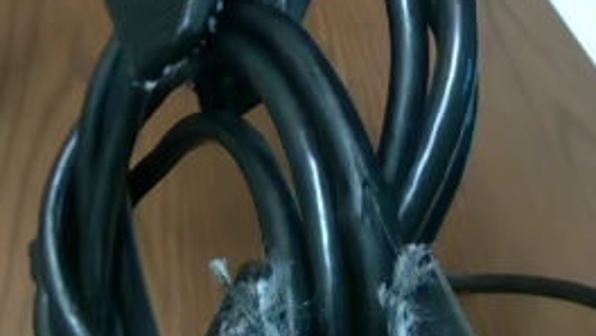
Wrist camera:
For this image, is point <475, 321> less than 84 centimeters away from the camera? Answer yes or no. yes
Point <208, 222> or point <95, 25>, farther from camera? point <95, 25>
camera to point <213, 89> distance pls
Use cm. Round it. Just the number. 12
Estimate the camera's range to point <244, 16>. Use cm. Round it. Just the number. 12
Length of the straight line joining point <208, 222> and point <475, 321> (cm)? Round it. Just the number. 20
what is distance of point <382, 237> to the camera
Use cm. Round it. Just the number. 10
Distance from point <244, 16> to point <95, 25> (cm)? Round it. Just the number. 50
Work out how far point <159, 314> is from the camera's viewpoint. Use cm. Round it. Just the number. 45
